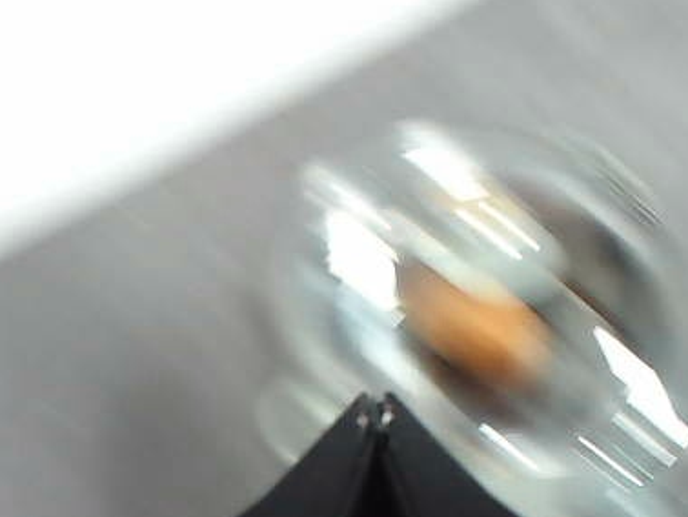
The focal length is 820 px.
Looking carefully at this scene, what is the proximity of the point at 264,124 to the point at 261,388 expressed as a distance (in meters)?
0.317

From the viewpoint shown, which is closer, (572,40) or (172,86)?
(172,86)

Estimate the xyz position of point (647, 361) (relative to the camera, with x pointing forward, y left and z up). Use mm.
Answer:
(450, -167, -57)

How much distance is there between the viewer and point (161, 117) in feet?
2.719

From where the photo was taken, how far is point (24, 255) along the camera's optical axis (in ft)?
2.450

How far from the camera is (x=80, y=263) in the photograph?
2.402 ft

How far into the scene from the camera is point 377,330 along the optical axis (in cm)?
58.1

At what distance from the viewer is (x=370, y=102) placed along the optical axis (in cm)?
84.0

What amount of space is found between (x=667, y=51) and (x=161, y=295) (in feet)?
1.854

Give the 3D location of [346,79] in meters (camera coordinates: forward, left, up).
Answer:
(0.870, -0.003, 0.189)

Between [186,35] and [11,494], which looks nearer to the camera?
[11,494]

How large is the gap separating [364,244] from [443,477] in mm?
446

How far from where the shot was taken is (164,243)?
73.9 centimetres

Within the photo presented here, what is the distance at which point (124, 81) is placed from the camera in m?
0.780

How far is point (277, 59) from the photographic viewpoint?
886 mm

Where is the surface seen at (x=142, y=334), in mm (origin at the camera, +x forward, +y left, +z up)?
(670, 161, -61)

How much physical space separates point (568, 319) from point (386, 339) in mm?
131

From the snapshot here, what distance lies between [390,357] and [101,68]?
0.392 metres

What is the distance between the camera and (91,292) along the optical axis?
70.8 centimetres

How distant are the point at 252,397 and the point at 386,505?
1.711 feet

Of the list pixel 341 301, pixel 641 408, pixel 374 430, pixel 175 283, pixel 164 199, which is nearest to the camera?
pixel 374 430

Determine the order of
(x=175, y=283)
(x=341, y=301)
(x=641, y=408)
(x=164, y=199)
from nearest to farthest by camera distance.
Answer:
(x=641, y=408) < (x=341, y=301) < (x=175, y=283) < (x=164, y=199)

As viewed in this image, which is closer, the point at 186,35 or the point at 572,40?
the point at 186,35
